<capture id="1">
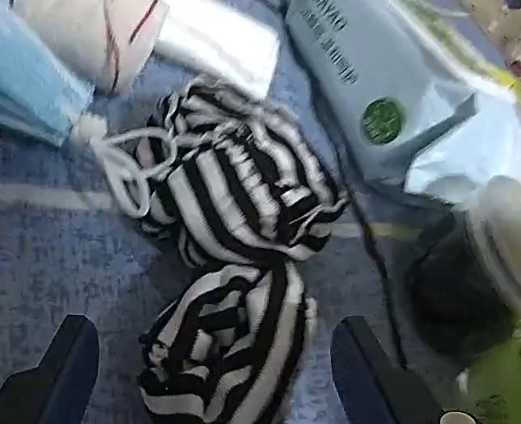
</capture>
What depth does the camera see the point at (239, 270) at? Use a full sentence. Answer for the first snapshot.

The depth of the point at (239, 270) is 5.7 inches.

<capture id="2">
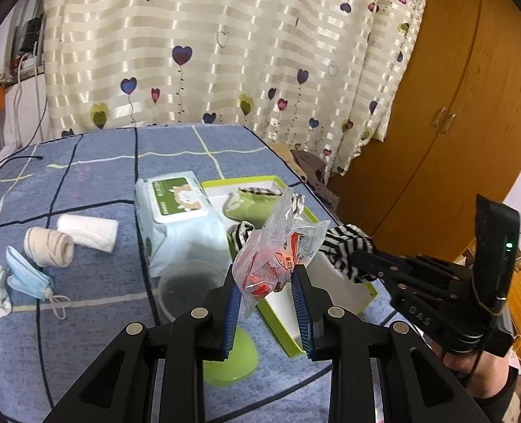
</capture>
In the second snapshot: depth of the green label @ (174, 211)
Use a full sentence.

The camera is separated from the green label @ (174, 211) by 8.9 inches.

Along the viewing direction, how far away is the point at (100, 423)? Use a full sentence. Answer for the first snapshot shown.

The distance from the camera to the point at (100, 423) is 5.0 inches.

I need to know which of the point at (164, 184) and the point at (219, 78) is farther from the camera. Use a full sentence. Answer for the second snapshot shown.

Of the point at (164, 184) and the point at (219, 78), the one sitting further away is the point at (219, 78).

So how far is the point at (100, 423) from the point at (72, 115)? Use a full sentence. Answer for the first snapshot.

Measured point to point, the point at (100, 423) and the point at (72, 115) are 3.7 inches apart.

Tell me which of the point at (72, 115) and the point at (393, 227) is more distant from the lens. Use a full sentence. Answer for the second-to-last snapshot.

For the point at (72, 115) versus the point at (393, 227), the deeper object is the point at (393, 227).

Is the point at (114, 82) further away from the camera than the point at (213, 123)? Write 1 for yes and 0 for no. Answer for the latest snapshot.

0

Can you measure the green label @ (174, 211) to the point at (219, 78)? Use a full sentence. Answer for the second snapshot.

Going straight from the green label @ (174, 211) to the point at (219, 78) covers 21.0 inches.

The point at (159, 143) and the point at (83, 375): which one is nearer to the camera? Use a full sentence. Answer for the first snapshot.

Looking at the point at (159, 143) and the point at (83, 375), the camera sits closer to the point at (83, 375).

